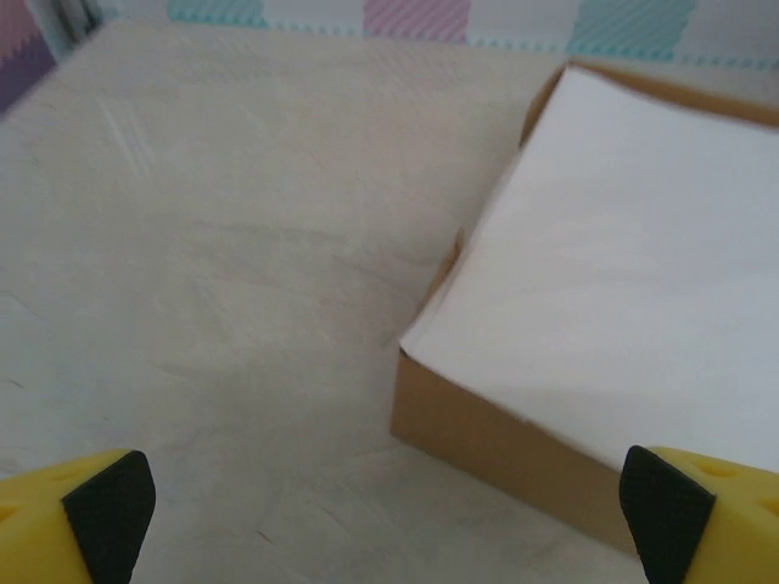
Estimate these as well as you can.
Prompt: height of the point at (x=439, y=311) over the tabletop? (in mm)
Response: Its height is 54 mm.

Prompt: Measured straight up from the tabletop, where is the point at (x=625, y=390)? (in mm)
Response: Its height is 51 mm.

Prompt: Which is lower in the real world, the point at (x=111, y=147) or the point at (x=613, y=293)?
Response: The point at (x=111, y=147) is lower.

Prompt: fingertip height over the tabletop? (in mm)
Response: The drop is 80 mm.

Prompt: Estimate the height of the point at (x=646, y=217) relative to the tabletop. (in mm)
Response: Its height is 54 mm.

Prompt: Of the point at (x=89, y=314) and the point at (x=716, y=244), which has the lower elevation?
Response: It's the point at (x=89, y=314).

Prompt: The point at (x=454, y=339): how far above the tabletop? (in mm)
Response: Its height is 53 mm.

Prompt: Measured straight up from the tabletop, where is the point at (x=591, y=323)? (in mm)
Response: It's 53 mm up.

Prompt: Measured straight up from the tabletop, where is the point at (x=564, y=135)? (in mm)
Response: Its height is 53 mm.

